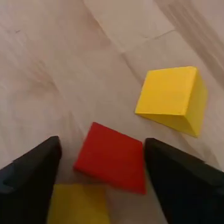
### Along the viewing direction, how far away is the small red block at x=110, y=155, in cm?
10

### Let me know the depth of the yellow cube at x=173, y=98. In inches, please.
4

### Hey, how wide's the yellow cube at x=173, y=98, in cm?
4

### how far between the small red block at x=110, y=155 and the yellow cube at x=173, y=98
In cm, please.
4

